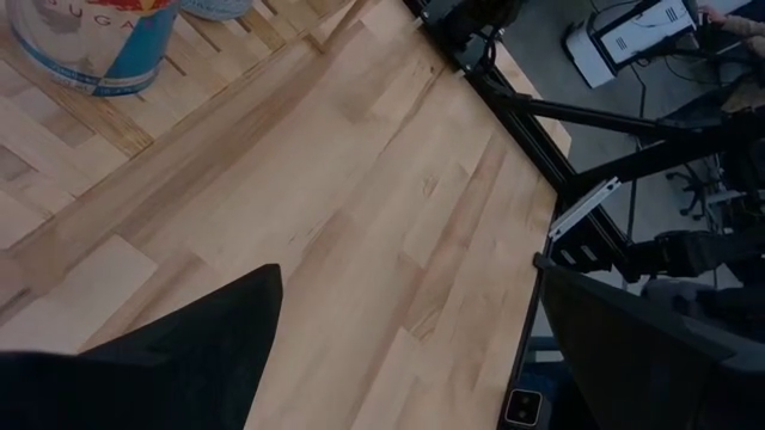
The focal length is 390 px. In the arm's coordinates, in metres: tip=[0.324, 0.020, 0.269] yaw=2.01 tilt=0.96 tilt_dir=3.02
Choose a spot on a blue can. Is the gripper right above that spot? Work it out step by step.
Blue can: pixel (96, 43)
Spot straight below the gripper: (191, 355)
Offset right in the picture ≈ -0.097 m
Offset up in the picture ≈ 0.088 m
Picture right, in the arm's axes = (cos(yaw), sin(yaw)) = (cos(2.01), sin(2.01)) = (-0.425, 0.905)
Picture up, in the arm's axes = (-sin(yaw), cos(yaw)) = (-0.905, -0.425)
Move = offset right × picture right + offset up × picture up = -0.097 × (-0.425, 0.905) + 0.088 × (-0.905, -0.425) = (-0.038, -0.125) m
Goal = tip + move = (0.324, 0.020) + (-0.038, -0.125) = (0.286, -0.105) m
Distance to move = √((-0.038)² + (-0.125)²) = 0.131 m
Lined up (within 0.02 m)? 0.131 ≥ 0.02, so no
